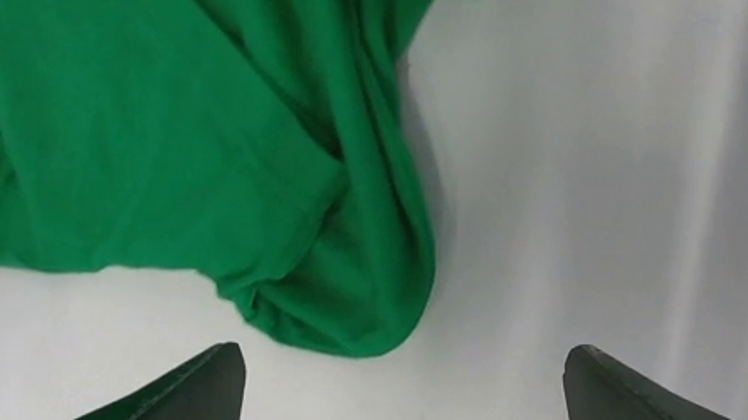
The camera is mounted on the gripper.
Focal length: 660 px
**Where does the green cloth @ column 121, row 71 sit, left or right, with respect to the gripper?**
left

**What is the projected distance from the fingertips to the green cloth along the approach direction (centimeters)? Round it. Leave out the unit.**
14

